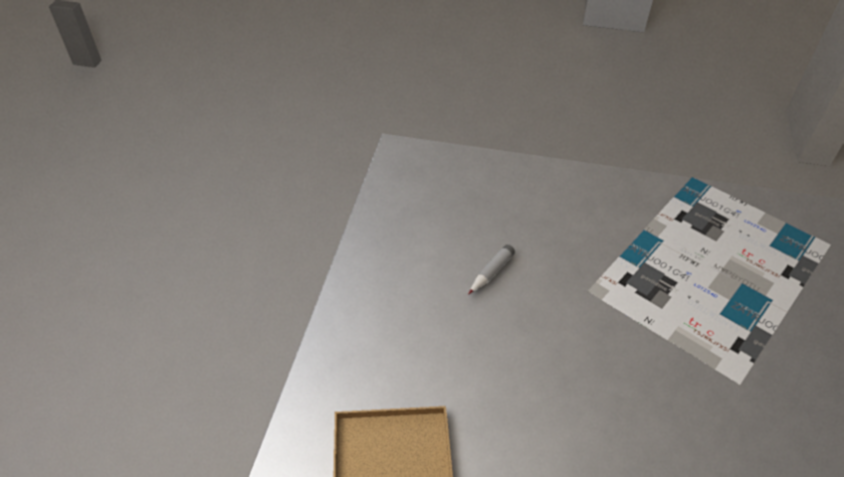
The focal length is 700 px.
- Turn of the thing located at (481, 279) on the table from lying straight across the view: 52 degrees
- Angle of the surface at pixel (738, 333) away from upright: 90 degrees
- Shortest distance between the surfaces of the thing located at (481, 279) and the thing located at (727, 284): 4.3 inches
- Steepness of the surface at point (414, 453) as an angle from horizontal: 0 degrees
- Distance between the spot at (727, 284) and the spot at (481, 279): 12.9 inches
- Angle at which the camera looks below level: 48 degrees
